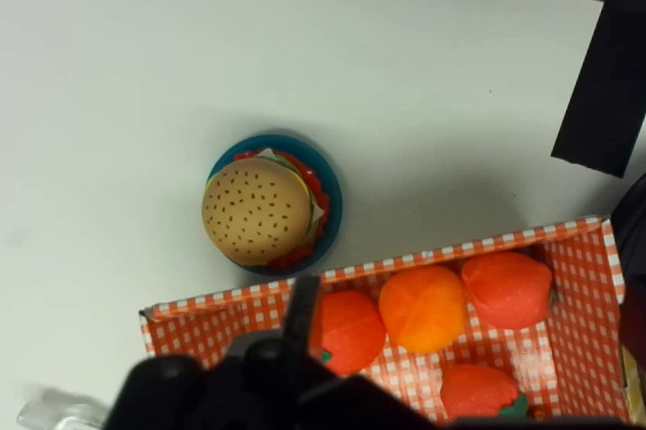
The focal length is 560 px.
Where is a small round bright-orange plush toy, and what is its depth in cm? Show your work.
Location: (423, 310)
Edge pixels: (382, 321), (466, 299)
Apparent span = sqrt((466 - 382)^2 + (321 - 299)^2) = 87 px
True span ≈ 5.7 cm
Depth = focal length * true span / apparent span = 560 * 5.7 / 87 = 36.7 cm
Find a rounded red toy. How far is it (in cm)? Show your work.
Location: (506, 288)
Edge pixels: (466, 291), (550, 291)
Apparent span = 550 - 466 = 84 px
True span ≈ 5.2 cm
Depth = focal length * true span / apparent span = 560 * 5.2 / 84 = 34.7 cm
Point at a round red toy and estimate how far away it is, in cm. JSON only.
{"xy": [350, 331], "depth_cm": 37.0}
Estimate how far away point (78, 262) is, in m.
0.426
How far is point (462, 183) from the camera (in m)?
0.395
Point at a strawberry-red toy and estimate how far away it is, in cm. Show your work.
Location: (474, 391)
Edge pixels: (440, 392), (518, 390)
Apparent span = sqrt((518 - 440)^2 + (392 - 390)^2) = 78 px
True span ≈ 5.1 cm
Depth = focal length * true span / apparent span = 560 * 5.1 / 78 = 36.6 cm
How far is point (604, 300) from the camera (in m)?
0.305
